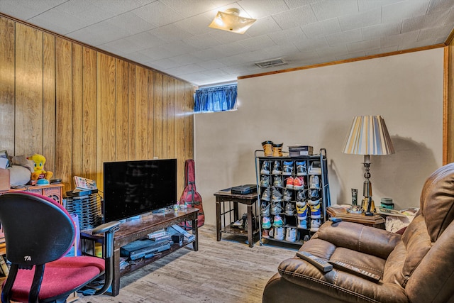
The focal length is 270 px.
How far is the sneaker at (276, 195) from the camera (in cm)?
339.3
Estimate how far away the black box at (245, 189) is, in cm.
358.8
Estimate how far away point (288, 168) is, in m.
3.338
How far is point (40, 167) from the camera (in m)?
2.406
